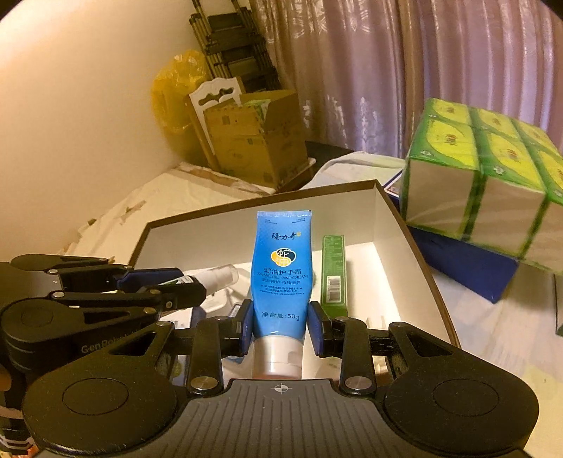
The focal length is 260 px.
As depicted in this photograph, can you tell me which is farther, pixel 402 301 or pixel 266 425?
pixel 402 301

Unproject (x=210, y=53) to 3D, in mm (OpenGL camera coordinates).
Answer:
(-418, 1159, -1260)

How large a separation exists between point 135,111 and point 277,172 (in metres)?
0.933

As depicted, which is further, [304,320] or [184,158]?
[184,158]

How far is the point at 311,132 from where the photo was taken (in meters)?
1.743

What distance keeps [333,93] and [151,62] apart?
1108 millimetres

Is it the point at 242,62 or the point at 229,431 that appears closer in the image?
the point at 229,431

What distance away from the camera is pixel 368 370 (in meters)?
0.063

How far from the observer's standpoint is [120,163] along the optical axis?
1303mm

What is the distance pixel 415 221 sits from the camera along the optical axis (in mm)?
287

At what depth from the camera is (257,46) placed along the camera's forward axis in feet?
4.775

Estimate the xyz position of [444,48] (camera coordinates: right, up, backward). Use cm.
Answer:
(74.1, 87.7, -76.0)

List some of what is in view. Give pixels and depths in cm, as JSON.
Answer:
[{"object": "blue hand cream tube", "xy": [283, 275], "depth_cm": 15.7}, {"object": "blue box", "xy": [465, 261], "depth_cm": 28.4}, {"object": "green tissue pack", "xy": [493, 183], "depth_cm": 19.2}]

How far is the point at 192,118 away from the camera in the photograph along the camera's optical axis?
1.196 m

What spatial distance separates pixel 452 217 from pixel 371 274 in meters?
0.150

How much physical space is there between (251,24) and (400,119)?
1216 mm

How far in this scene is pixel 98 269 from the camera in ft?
0.542

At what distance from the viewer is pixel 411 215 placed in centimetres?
28.6
